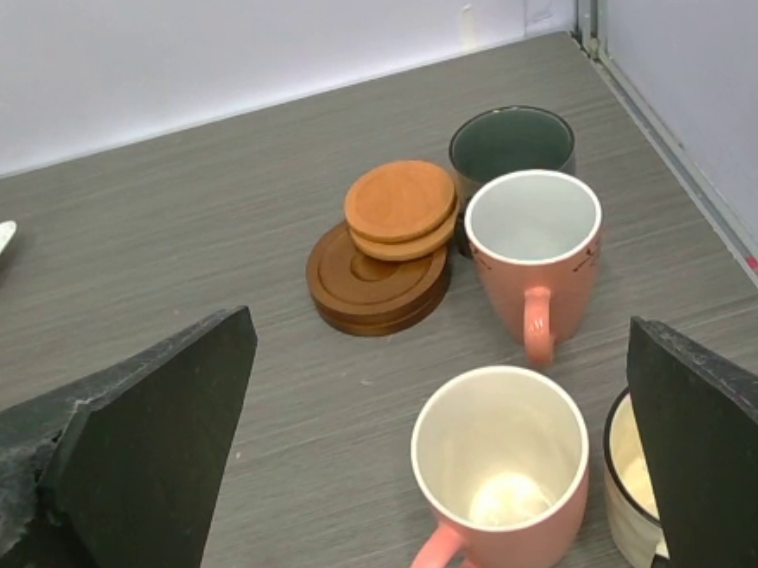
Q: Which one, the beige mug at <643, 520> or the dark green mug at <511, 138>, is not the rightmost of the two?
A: The dark green mug.
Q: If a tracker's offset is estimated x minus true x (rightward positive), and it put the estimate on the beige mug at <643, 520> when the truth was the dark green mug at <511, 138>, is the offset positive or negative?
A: Positive.
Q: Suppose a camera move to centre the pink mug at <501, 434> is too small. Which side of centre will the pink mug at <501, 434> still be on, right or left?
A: Right.
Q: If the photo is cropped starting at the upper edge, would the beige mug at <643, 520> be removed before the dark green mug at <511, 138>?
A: No.
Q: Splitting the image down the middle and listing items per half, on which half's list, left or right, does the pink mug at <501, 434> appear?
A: Right.
